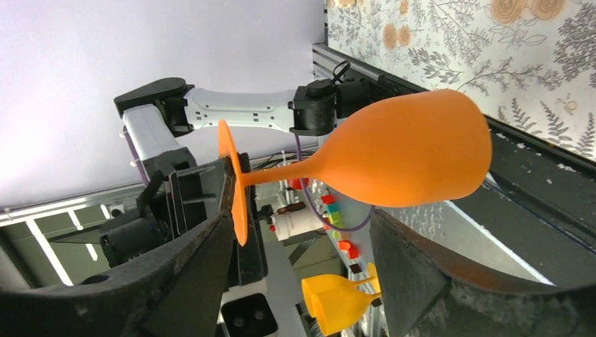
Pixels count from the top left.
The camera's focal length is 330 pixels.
excess range of pixel <230, 8> relative to pixel <320, 306> = 12.4 cm
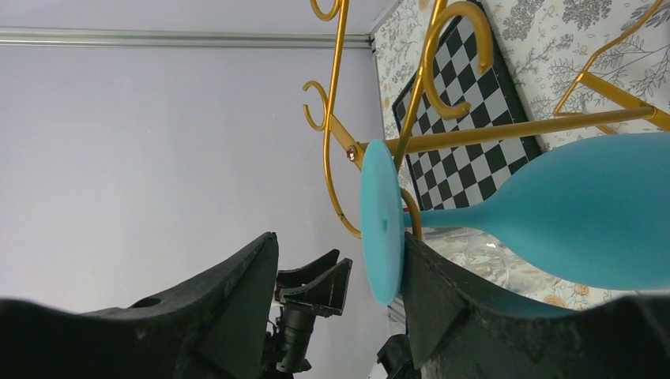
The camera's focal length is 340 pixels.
excess range of pixel <196, 175> relative to pixel <589, 229> = 69.8 cm
